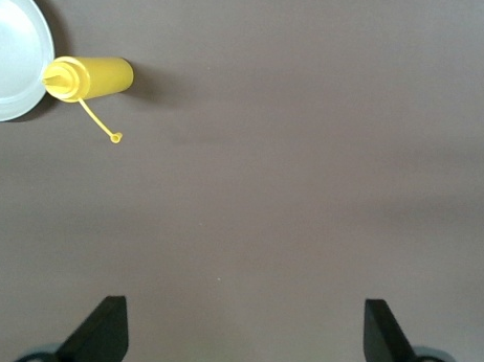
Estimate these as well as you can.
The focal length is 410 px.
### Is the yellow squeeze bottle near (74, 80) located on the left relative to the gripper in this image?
yes

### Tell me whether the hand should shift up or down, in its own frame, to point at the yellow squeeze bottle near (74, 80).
up

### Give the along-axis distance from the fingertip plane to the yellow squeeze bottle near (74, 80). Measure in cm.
26.7

